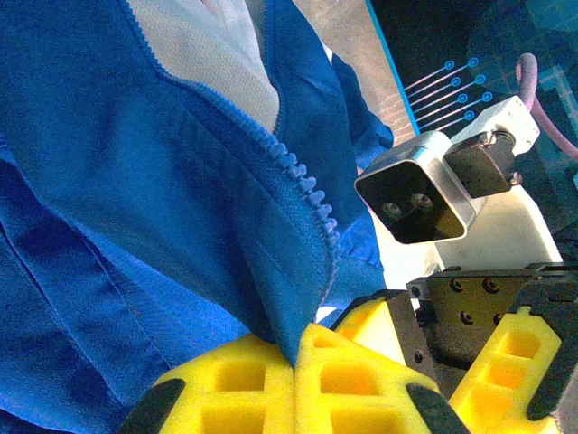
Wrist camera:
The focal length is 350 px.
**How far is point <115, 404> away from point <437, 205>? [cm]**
15.9 cm

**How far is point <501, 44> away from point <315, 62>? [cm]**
52.3 cm

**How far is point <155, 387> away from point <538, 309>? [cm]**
11.3 cm

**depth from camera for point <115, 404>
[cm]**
14.9 cm

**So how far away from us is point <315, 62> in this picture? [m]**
0.311 m

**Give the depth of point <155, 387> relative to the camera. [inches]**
2.5 in

